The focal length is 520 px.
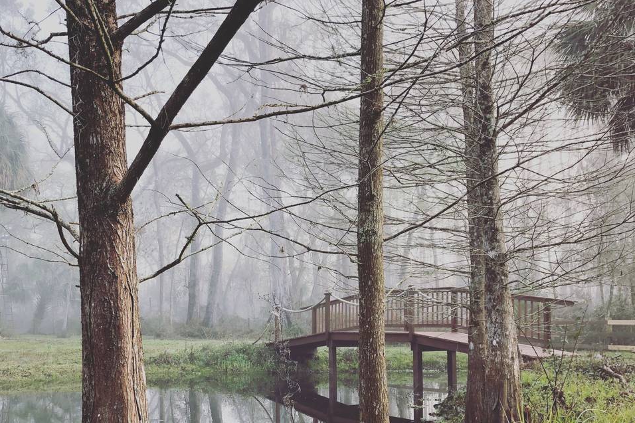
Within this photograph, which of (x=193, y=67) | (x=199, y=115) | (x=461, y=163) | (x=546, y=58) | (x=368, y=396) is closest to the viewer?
(x=193, y=67)

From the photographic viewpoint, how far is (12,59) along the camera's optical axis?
83.5 feet

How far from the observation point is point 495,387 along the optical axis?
5.72m

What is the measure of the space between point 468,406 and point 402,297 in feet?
4.90

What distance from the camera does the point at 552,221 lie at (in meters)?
4.91

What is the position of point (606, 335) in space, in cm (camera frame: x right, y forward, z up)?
(761, 1370, -326)

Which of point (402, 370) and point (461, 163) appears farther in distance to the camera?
point (402, 370)

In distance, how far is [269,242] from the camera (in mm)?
30282

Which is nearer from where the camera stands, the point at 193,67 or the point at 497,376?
the point at 193,67

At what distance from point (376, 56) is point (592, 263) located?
16293mm

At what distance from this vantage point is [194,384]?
12.3 m

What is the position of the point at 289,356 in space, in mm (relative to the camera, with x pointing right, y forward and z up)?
(-730, 13432, -3761)

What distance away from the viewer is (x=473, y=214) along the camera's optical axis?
19.6ft

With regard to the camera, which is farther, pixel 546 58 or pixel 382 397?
pixel 546 58

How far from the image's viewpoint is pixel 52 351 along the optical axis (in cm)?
1449

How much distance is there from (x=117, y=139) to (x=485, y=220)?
4427mm

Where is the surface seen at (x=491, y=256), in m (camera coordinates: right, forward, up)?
(1.87, 5.61, -0.49)

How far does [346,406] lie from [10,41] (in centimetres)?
2009

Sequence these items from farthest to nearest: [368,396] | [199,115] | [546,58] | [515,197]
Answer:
[199,115]
[546,58]
[515,197]
[368,396]

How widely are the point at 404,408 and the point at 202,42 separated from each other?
23.2 meters

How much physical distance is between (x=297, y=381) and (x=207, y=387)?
2239 millimetres

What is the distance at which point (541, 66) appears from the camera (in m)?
8.01

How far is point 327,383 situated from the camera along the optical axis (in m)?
13.0
